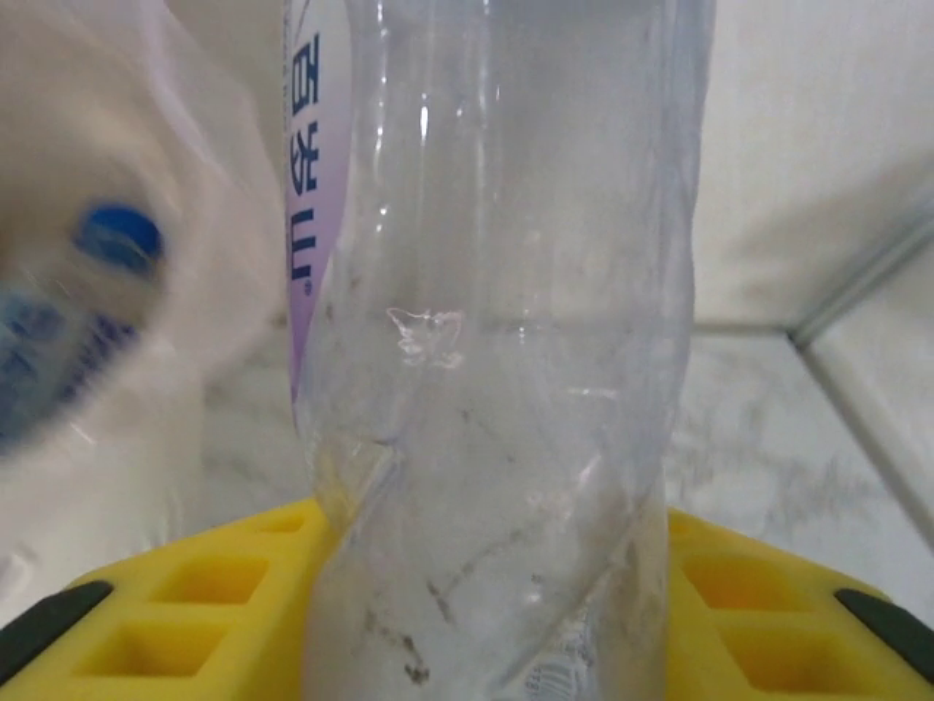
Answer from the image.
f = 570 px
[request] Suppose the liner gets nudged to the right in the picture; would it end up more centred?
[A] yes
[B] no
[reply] [A] yes
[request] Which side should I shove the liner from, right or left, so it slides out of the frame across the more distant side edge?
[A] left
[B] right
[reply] [A] left
